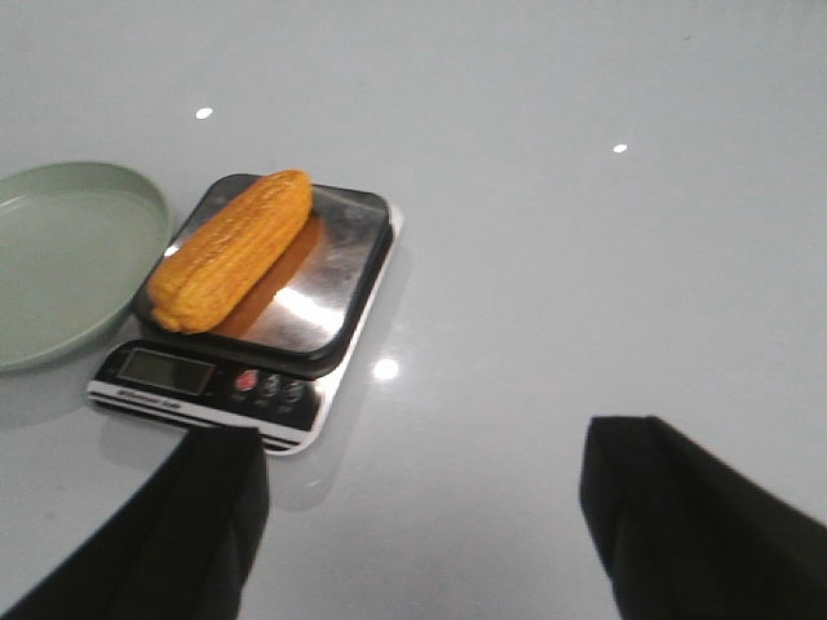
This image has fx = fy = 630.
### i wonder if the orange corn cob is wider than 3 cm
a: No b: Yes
b

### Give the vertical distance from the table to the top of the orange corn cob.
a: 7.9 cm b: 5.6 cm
a

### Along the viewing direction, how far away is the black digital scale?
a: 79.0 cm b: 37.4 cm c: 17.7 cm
b

